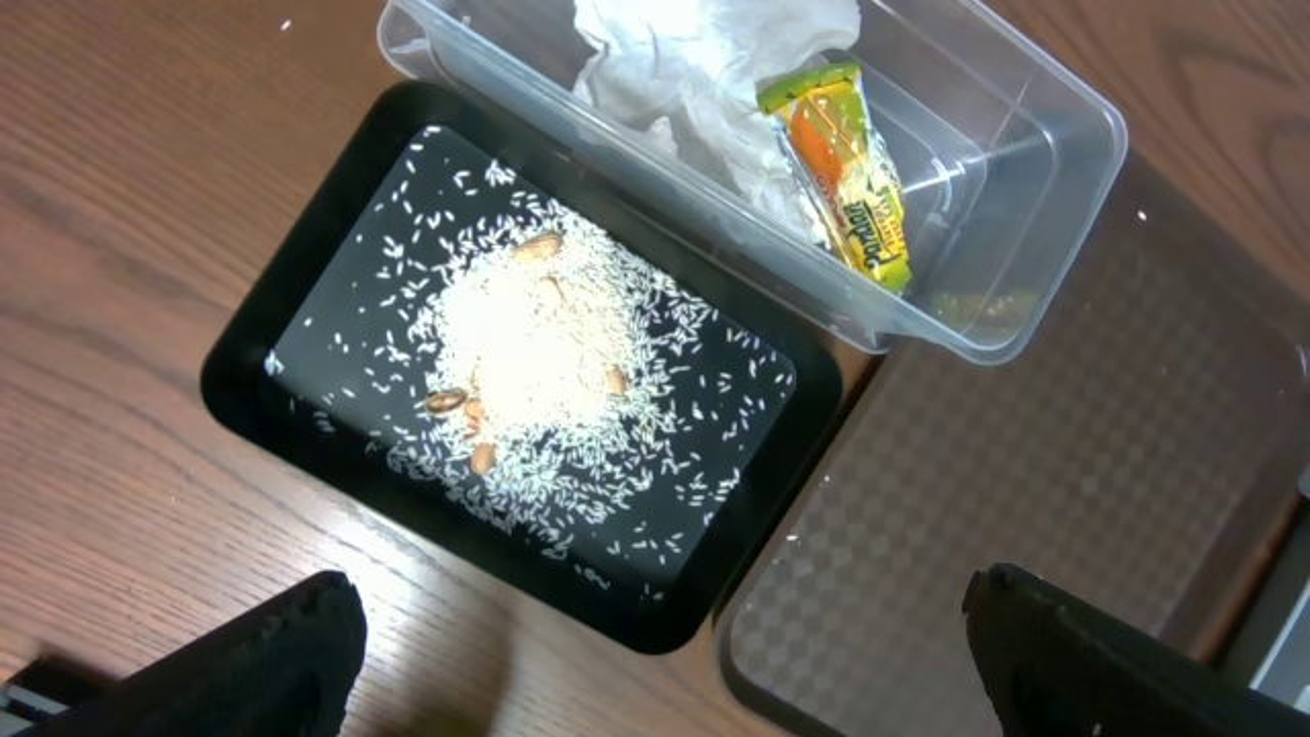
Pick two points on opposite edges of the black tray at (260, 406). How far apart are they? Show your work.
Physical span ≈ 29.6 cm
Edge pixels: (295, 226), (776, 518)
Span in pixels = √((776 - 295)² + (518 - 226)²) = 563 px
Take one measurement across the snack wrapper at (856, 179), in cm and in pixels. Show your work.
Physical span ≈ 4.7 cm
Edge pixels: (810, 196), (893, 166)
Span in pixels = √((893 - 810)² + (196 - 166)²) = 88 px
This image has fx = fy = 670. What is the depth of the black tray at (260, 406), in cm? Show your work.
Depth = focal length × physical span / span in pixels = 670 × 29.6 / 563 = 35.2 cm
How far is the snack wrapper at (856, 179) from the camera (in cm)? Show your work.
Depth = focal length × physical span / span in pixels = 670 × 4.7 / 88 = 35.8 cm
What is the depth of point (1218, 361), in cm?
44.1
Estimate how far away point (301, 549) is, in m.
0.347
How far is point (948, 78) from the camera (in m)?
0.334
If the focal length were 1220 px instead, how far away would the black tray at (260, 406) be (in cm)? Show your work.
Depth = focal length × physical span / span in pixels = 1220 × 29.6 / 563 = 64.1 cm
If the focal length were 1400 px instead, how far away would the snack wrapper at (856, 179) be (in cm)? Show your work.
Depth = focal length × physical span / span in pixels = 1400 × 4.7 / 88 = 74.8 cm
